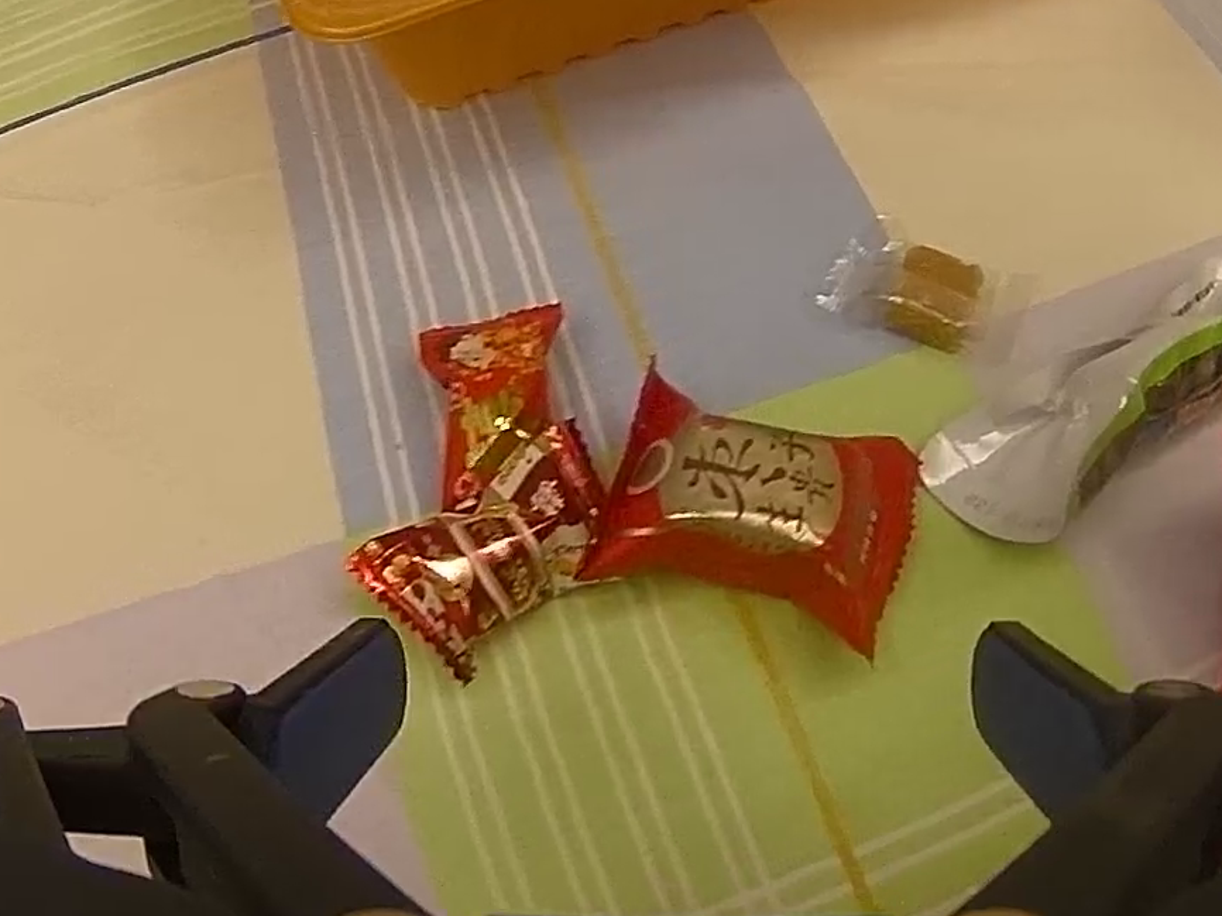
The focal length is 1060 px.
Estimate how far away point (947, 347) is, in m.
0.252
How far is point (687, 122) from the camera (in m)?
0.289
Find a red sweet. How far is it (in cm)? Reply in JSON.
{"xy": [792, 514], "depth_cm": 19.7}
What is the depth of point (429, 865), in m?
0.186
